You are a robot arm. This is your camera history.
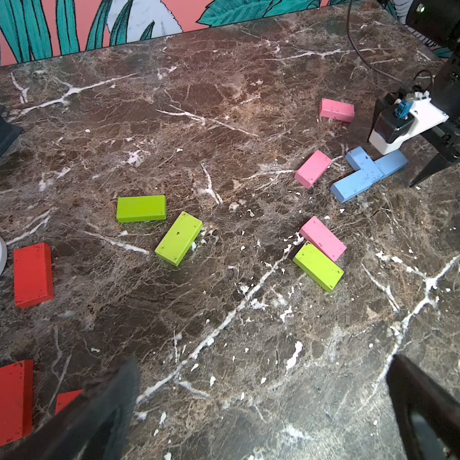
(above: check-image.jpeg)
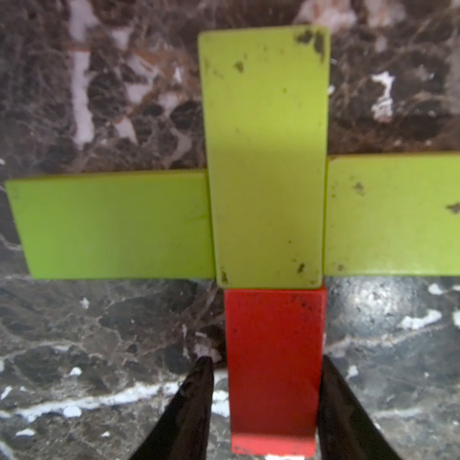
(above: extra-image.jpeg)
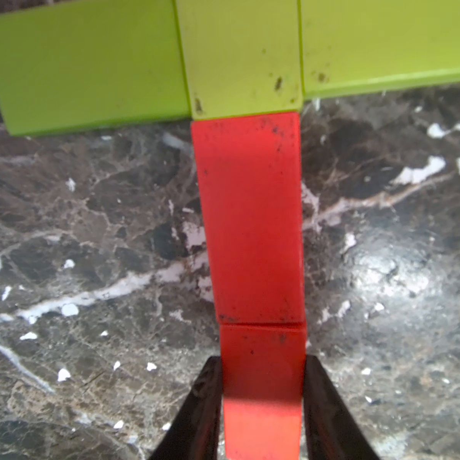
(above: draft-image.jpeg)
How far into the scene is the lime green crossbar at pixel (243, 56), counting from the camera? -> 6.4 centimeters, roughly.
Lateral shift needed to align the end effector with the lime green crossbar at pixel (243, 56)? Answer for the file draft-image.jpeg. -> Around 0.5 centimeters to the left.
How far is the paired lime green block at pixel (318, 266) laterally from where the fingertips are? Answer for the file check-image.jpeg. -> 7.3 centimeters to the right, more or less.
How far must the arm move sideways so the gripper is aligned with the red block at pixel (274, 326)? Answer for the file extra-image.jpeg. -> 0.4 centimeters to the right, approximately.
